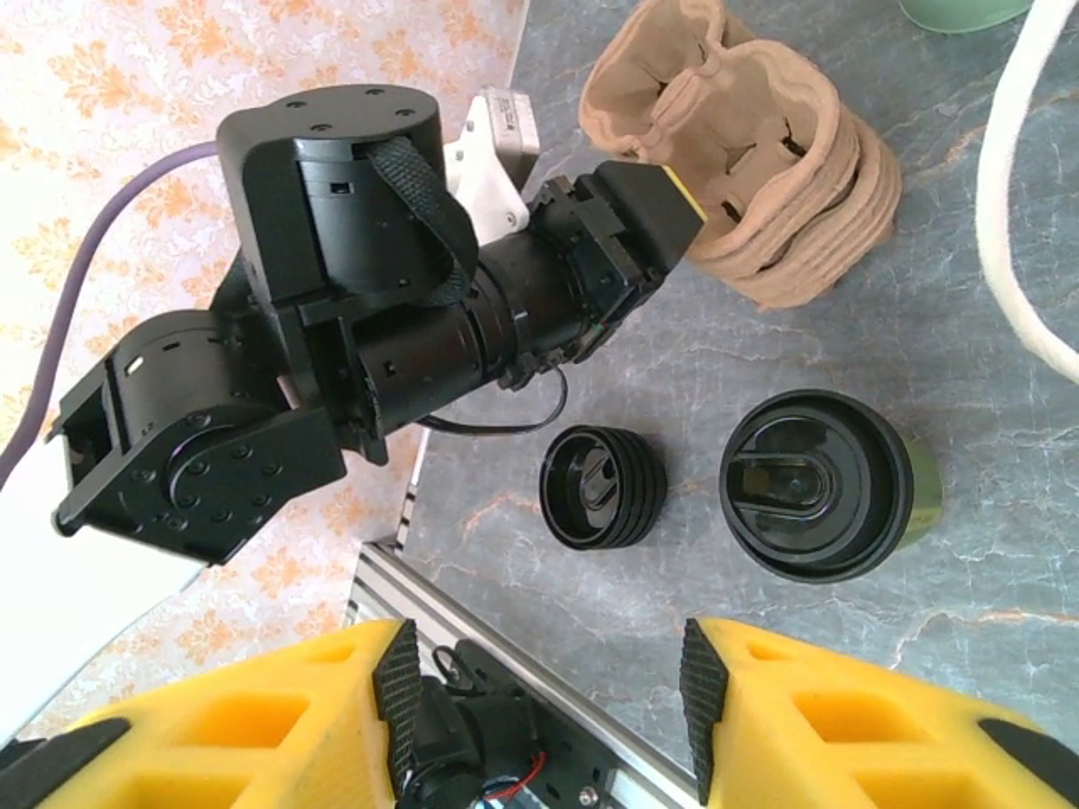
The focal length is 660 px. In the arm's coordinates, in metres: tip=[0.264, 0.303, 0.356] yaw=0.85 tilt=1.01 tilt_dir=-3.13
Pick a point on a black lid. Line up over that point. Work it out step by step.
Black lid: pixel (816, 486)
Going straight down, the gripper lands at: (1047, 576)
Error right in the picture ≈ -0.058 m
Error up in the picture ≈ 0.041 m
Picture right, in the arm's axes = (cos(yaw), sin(yaw)) = (cos(0.85), sin(0.85)) = (0.660, 0.751)
Picture up, in the arm's axes = (-sin(yaw), cos(yaw)) = (-0.751, 0.660)
Move = error right × picture right + error up × picture up = -0.058 × (0.660, 0.751) + 0.041 × (-0.751, 0.660) = (-0.069, -0.016) m
New position = tip + move = (0.264, 0.303) + (-0.069, -0.016) = (0.195, 0.287) m
Length of the move = √((-0.069)² + (-0.016)²) = 0.071 m
Lined up before moving (within 0.02 m)? 0.071 ≥ 0.02, so no
